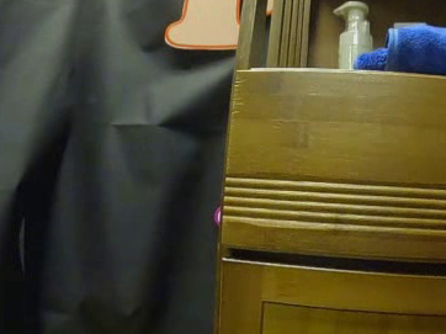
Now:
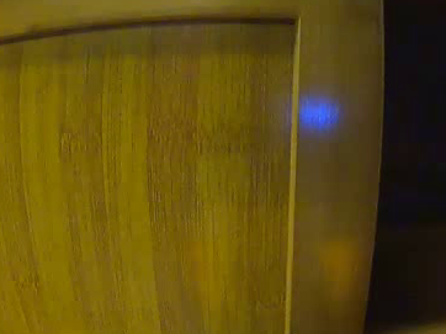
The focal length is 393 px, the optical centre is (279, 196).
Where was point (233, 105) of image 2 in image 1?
out of view
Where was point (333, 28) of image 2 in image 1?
out of view
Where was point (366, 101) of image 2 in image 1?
out of view
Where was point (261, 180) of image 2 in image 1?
out of view
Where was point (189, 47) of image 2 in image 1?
out of view
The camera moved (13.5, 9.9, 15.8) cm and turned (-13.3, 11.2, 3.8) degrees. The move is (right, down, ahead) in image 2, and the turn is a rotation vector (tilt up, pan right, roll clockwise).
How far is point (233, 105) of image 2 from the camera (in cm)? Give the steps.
In image 1: out of view, so can't triangulate
Depth by eye ≈ 13.8 cm
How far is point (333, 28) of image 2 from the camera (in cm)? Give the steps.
In image 1: out of view, so can't triangulate
Depth by eye ≈ 12.9 cm
